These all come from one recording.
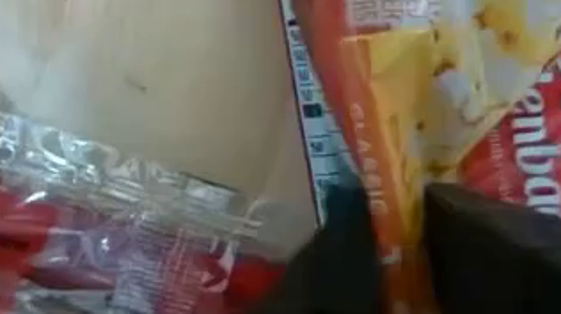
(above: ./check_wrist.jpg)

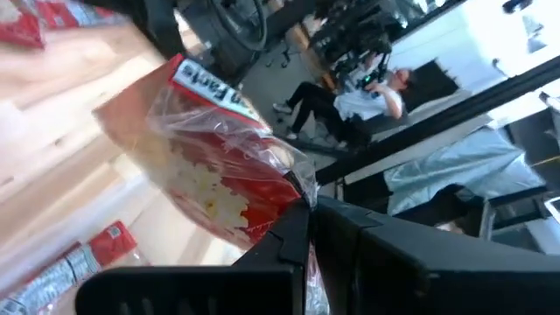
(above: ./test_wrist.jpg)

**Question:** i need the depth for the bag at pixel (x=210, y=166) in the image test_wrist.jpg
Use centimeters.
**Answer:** about 12.8 cm

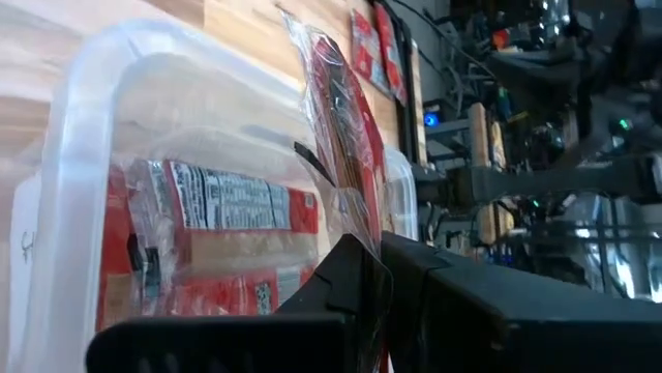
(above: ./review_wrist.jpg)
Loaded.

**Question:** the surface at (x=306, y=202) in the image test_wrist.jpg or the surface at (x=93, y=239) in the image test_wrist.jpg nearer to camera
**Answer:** the surface at (x=306, y=202) in the image test_wrist.jpg

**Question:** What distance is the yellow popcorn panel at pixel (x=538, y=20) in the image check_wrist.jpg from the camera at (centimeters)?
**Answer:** about 10.0 cm

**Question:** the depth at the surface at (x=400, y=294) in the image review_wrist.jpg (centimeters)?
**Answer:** about 6.3 cm

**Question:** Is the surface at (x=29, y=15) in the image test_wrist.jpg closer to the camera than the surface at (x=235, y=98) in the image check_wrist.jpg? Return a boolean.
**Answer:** false

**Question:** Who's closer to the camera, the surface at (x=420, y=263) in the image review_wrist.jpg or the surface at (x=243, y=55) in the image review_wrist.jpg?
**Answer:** the surface at (x=420, y=263) in the image review_wrist.jpg

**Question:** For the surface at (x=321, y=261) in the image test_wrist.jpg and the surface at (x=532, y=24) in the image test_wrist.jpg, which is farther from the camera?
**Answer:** the surface at (x=532, y=24) in the image test_wrist.jpg

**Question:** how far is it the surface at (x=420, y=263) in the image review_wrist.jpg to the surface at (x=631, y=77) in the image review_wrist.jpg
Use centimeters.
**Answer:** about 34.9 cm

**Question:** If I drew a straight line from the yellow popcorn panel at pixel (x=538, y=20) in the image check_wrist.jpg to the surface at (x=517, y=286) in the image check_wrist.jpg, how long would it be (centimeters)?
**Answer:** about 5.8 cm

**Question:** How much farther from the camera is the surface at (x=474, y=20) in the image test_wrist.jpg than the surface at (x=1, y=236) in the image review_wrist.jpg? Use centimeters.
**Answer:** 277.1 cm

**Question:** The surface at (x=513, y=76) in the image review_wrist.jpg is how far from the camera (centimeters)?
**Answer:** about 32.7 cm

